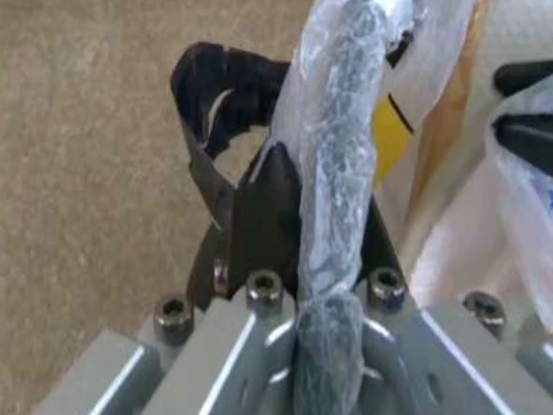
<question>If I'm looking through this camera, how far away is the spot at (x=23, y=123), in metres?</question>
<answer>about 0.437 metres</answer>
<question>The spot at (x=24, y=55) — depth, in metres?</question>
<answer>about 0.453 metres</answer>
<question>What depth does the camera see the spot at (x=197, y=27) at, in metres?</question>
<answer>about 0.520 metres</answer>
<question>Between the spot at (x=122, y=28) and the spot at (x=48, y=287), which is at greater depth?</question>
<answer>the spot at (x=122, y=28)</answer>
<question>Is the spot at (x=242, y=2) located more distant from the camera compared to the spot at (x=300, y=263)? Reply YES or NO.</question>
<answer>YES</answer>
